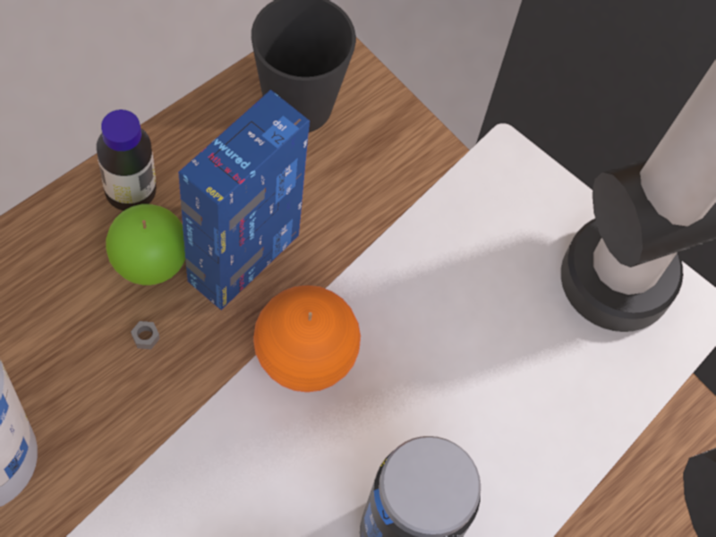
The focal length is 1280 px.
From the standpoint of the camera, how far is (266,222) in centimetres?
98.7

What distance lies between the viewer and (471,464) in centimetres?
85.8

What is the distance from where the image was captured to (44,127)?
6.522ft

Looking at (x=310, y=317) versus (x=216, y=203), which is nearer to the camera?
(x=216, y=203)

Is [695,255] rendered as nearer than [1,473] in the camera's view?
No

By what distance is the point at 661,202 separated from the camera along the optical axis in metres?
0.91

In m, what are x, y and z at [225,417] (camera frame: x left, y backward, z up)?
(0.103, -1.004, -0.117)

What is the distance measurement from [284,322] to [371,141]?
23.1 centimetres

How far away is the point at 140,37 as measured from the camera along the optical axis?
207.5cm

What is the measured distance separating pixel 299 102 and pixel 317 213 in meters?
0.10

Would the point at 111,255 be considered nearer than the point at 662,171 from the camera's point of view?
No

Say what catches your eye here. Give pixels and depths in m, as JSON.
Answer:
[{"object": "nut", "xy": [143, 328], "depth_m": 1.025}, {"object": "box", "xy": [243, 198], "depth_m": 0.912}]

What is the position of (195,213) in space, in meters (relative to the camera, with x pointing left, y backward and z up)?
(0.117, -0.923, 0.040)

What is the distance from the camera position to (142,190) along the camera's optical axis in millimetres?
1051

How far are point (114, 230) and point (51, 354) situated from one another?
4.35 inches

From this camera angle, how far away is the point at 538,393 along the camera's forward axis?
1.03 m

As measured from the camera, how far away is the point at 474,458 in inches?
39.62

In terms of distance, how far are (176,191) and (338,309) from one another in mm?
202
